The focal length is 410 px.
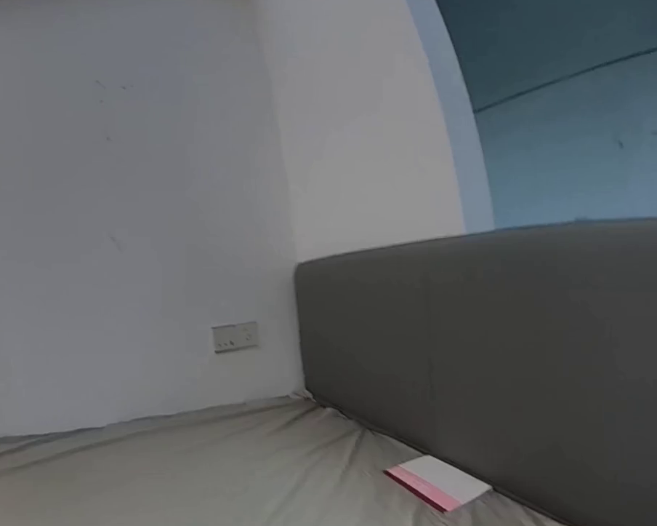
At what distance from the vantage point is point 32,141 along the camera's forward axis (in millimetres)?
1181

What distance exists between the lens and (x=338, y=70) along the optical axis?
48.90 inches

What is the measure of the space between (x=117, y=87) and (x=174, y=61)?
250 millimetres

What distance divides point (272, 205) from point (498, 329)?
40.51 inches

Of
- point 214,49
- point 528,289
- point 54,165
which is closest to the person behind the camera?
point 528,289

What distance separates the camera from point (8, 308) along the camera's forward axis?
107.6 centimetres

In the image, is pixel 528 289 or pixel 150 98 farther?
pixel 150 98

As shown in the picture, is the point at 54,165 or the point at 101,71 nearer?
the point at 54,165

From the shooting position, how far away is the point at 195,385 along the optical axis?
1.363 metres

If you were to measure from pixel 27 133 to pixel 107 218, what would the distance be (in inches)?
17.75

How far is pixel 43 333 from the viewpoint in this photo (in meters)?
1.127

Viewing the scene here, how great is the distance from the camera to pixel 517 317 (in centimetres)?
73.0

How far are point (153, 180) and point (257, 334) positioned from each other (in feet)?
2.227

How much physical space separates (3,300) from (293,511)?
115.3 centimetres

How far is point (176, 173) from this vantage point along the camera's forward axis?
55.99 inches

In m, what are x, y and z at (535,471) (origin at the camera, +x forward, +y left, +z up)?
(0.664, -0.413, -0.338)

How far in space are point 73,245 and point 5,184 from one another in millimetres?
344

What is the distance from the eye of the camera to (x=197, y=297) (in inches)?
55.32

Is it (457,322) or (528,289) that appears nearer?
(528,289)

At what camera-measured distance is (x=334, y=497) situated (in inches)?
29.25

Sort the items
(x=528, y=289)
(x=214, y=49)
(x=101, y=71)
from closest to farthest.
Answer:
(x=528, y=289) < (x=101, y=71) < (x=214, y=49)

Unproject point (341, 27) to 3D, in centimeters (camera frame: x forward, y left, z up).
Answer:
(118.9, -9.2, 72.3)

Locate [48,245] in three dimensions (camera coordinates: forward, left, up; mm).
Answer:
(1172, 915, 106)
